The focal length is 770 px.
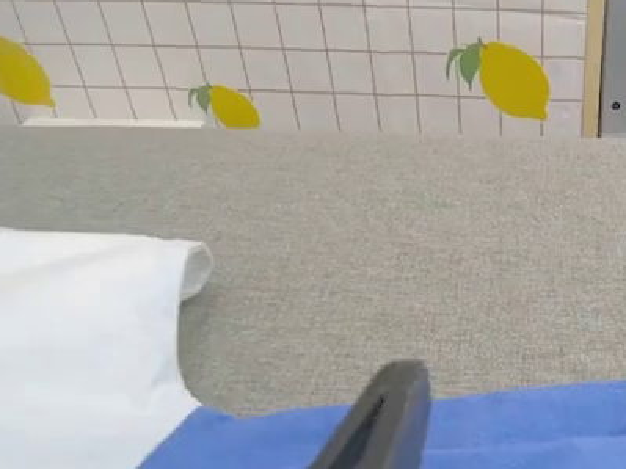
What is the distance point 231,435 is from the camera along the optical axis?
229 mm

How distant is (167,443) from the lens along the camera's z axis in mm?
230

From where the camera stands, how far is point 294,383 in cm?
25.6

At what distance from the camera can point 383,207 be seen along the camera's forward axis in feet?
1.150

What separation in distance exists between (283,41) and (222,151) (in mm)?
556

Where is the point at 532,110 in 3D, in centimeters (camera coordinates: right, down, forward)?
(25.6, -15.0, 91.0)

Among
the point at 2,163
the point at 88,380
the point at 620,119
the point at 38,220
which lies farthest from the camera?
the point at 620,119

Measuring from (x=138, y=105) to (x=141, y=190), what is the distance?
0.681m

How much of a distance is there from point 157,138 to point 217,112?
0.583 meters

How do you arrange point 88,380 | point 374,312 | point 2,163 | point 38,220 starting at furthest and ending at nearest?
point 2,163, point 38,220, point 374,312, point 88,380

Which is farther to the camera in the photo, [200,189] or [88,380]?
[200,189]

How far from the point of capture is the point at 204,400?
0.255m

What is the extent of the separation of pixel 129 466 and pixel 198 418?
2.2 cm

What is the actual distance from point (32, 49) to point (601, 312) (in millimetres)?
915

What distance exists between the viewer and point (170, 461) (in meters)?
0.225

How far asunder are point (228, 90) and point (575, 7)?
0.419 m

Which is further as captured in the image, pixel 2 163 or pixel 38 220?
pixel 2 163

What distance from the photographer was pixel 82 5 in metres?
0.998

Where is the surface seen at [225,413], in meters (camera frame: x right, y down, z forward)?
(-0.026, 0.055, 0.250)

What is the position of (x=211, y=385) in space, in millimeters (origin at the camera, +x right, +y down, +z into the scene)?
(-31, 48, 261)

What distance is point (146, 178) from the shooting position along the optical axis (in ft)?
1.323

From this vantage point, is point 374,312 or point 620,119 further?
point 620,119

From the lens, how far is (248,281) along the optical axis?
31.1cm
